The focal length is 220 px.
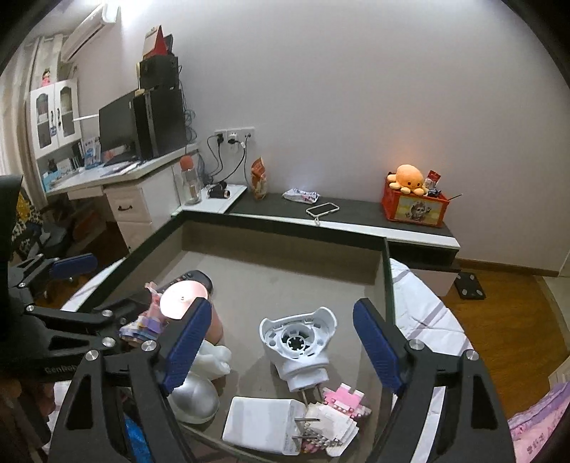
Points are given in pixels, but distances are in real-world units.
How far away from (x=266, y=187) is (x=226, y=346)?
43.48 inches

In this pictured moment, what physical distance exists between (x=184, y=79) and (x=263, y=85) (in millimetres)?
511

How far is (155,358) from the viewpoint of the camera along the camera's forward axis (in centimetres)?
6.3

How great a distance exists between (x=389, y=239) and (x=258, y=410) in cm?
89.7

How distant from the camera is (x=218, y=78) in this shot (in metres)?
0.92

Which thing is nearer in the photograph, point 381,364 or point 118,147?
point 381,364

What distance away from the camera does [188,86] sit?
3.163 feet

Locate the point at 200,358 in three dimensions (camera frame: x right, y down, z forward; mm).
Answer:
(-56, 80, 132)

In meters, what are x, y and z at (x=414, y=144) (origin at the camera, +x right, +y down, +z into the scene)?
(0.706, -0.527, 0.921)

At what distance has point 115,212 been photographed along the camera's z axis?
2.963 feet

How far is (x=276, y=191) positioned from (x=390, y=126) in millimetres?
749

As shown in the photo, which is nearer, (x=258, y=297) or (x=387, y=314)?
(x=387, y=314)

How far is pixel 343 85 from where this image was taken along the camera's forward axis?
0.84m

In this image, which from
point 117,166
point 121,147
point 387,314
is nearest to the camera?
point 387,314

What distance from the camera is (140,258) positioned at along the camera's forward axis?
0.23m

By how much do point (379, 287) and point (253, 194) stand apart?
113.3 cm

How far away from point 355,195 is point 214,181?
0.85 meters

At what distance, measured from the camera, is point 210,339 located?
0.17 m

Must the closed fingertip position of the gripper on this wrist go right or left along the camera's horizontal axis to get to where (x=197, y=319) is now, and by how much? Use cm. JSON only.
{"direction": "left", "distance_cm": 3.9}

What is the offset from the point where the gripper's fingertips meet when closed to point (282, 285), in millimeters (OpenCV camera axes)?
(0, 12, 120)

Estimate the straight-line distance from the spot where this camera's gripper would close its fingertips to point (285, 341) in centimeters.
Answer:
3.8

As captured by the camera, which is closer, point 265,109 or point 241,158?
point 265,109

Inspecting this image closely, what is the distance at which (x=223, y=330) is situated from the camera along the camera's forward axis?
0.20m

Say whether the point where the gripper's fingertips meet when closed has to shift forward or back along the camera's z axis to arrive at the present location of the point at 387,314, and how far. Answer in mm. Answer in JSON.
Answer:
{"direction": "forward", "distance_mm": 32}

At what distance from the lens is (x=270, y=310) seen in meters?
0.22

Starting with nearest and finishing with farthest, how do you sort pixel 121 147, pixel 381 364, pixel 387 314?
pixel 381 364, pixel 387 314, pixel 121 147

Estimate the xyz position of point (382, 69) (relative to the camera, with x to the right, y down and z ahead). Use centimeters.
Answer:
(50.0, -86.0, 74.2)
